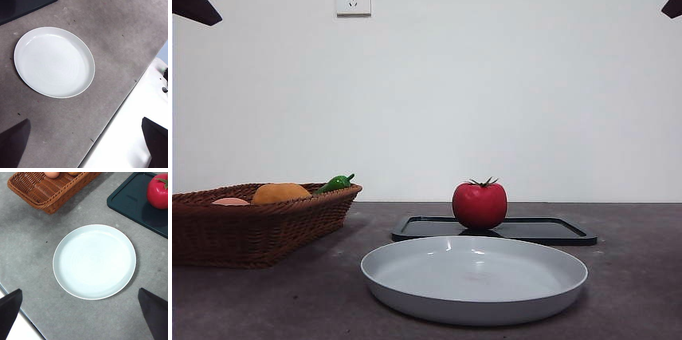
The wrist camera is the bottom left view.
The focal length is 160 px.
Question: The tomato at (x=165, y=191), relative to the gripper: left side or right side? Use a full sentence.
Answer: Compared with the jaws, the tomato at (x=165, y=191) is off to the right.

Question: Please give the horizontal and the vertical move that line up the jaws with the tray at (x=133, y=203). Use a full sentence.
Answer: Pointing the fingers straight at the tray at (x=133, y=203) calls for a shift of 14.0 centimeters right and 4.9 centimeters up.

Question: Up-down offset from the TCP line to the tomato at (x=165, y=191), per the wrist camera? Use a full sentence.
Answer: To bring the jaws onto the tomato at (x=165, y=191) vertically in the wrist view, the gripper should travel 7.8 centimeters up.

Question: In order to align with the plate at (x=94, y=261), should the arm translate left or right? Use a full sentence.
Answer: The lateral correction needed for the plate at (x=94, y=261) is to the right.

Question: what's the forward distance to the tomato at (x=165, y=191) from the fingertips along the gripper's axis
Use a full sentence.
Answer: The forward offset of the tomato at (x=165, y=191) from the gripper's fingertips along the gripper's axis is 26.3 centimeters.

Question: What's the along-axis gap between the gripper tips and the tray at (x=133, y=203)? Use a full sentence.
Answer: For the fingertips to be even with the tray at (x=133, y=203), the arm must advance 33.3 centimeters.

